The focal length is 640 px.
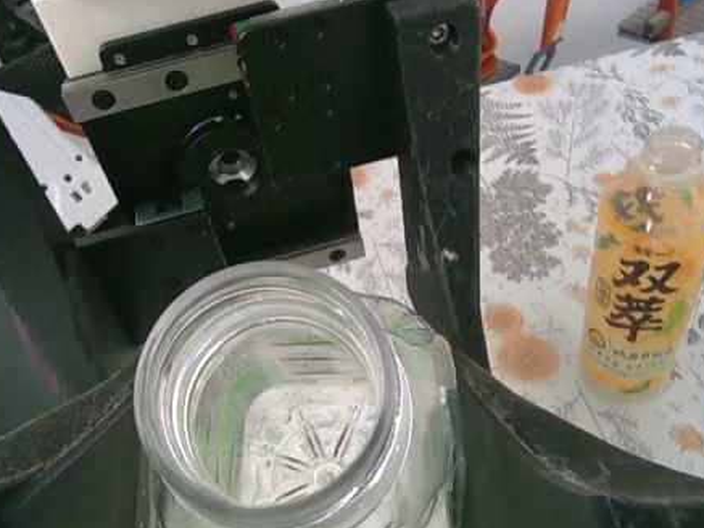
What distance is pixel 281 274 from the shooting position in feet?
0.387

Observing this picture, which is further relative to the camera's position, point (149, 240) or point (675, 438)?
point (675, 438)

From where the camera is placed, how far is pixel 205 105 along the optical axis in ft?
0.559

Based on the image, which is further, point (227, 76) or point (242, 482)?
point (227, 76)

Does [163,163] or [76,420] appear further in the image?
[163,163]

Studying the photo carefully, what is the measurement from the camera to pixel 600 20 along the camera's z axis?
2.577ft

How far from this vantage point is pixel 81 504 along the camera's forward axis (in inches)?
2.96

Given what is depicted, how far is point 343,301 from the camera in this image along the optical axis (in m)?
0.108

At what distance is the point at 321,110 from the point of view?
0.161 metres

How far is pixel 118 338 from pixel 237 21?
0.093 meters

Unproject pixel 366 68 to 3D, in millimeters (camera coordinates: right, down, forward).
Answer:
(3, -48, 157)

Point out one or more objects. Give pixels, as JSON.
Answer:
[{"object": "clear bottle", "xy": [298, 438]}]

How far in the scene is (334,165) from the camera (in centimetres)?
17.0

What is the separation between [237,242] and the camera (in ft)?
0.623

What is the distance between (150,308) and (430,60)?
0.332 feet

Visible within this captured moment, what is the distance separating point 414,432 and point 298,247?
0.304ft

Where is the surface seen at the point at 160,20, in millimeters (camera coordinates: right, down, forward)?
(-50, -63, 162)

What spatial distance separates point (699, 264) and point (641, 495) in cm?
33.6
